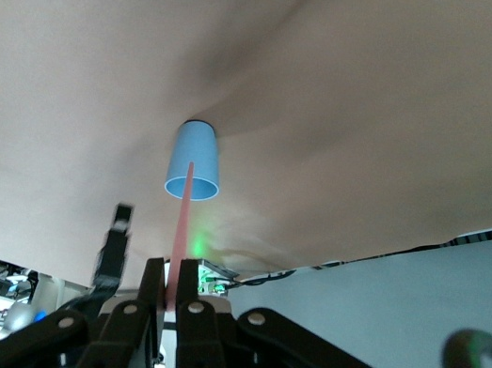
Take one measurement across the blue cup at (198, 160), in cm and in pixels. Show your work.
Actual size ≈ 6.9 cm
Edge pixels: (170, 160), (217, 160)
Apparent size = 217 - 170 = 47 px
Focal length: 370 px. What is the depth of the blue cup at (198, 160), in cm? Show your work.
Depth = focal length × actual size / apparent size = 370 × 6.9 / 47 = 54.3 cm
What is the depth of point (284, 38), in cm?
42.8
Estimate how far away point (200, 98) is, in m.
0.526
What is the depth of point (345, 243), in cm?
86.3
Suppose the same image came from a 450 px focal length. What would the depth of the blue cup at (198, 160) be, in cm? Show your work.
Depth = focal length × actual size / apparent size = 450 × 6.9 / 47 = 66.1 cm
